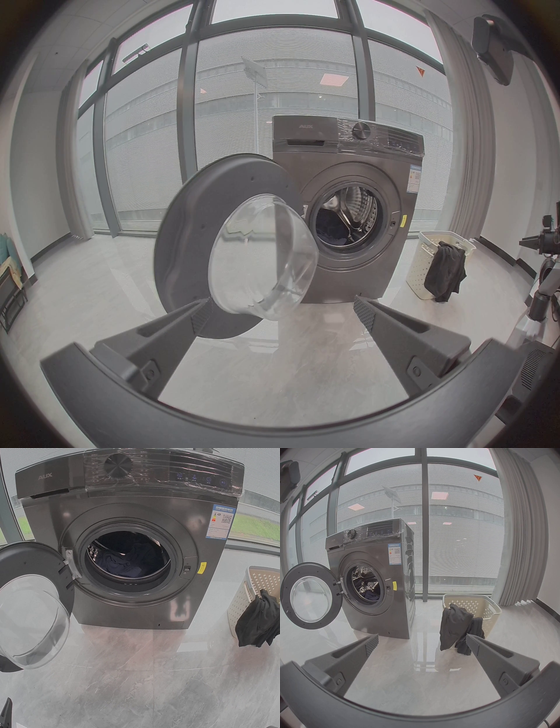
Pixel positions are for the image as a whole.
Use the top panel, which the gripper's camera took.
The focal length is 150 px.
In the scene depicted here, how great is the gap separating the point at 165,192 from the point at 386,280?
1.806 meters

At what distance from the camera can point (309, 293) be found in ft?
2.286

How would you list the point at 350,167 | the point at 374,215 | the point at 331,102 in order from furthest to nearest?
the point at 331,102 > the point at 374,215 > the point at 350,167

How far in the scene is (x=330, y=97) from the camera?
946mm

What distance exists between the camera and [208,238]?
0.223 m

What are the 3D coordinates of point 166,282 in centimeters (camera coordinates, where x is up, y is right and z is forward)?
(-8.5, -16.6, 17.9)

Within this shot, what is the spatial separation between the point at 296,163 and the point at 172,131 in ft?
3.977

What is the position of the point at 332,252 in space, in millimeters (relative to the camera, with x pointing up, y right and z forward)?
(-123, 219, 607)

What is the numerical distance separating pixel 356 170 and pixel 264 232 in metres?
0.399

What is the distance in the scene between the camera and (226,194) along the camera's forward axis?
9.29 inches

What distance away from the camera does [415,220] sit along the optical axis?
131.4cm

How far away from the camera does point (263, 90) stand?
3.127ft

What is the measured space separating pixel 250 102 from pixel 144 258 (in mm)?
1610

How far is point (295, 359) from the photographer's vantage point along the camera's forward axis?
18.44 inches

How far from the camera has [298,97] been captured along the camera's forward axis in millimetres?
964

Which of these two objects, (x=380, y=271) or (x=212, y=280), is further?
(x=380, y=271)

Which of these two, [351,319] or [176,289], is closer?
[176,289]

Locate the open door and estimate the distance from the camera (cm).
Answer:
(234, 245), 25.9 cm
